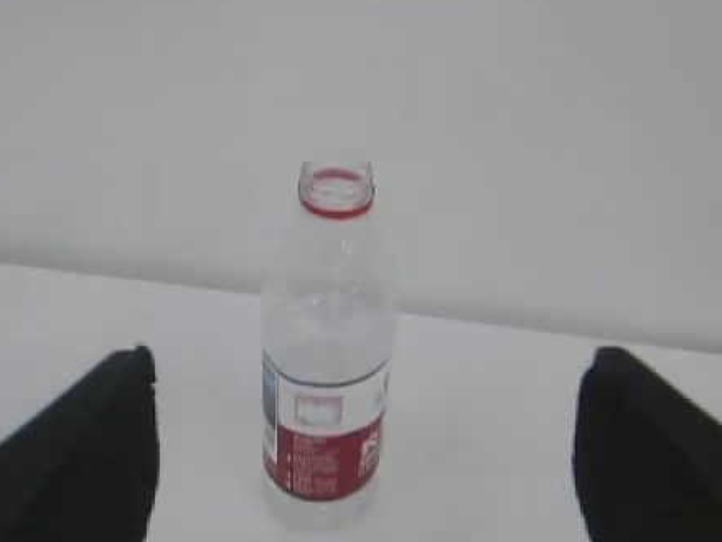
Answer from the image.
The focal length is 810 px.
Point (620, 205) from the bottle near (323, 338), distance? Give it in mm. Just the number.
245
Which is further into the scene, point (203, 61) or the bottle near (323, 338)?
point (203, 61)
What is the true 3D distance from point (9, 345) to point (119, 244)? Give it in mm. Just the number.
101
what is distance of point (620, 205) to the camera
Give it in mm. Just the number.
507
